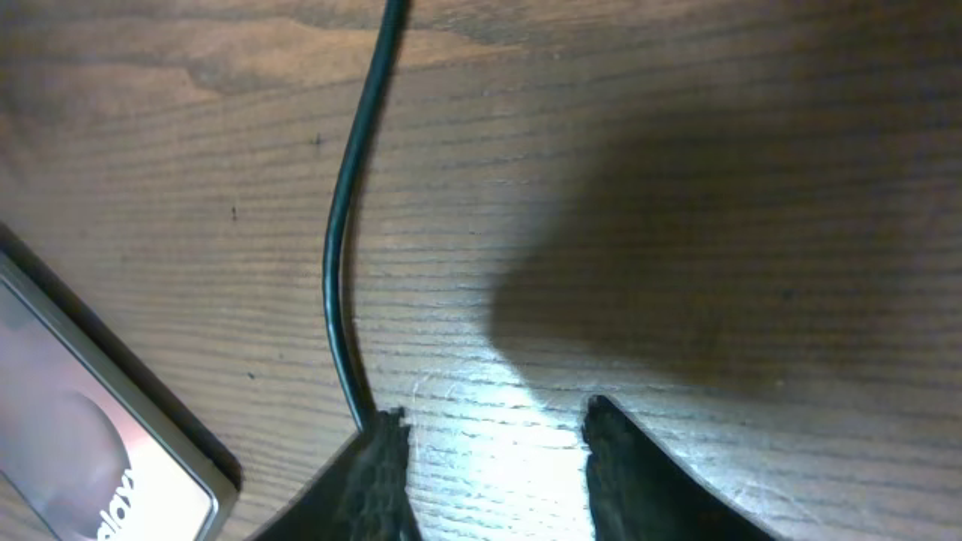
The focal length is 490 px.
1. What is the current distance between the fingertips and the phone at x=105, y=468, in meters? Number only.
0.161
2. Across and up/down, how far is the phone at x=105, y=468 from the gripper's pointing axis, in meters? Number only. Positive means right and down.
[-0.135, 0.067]
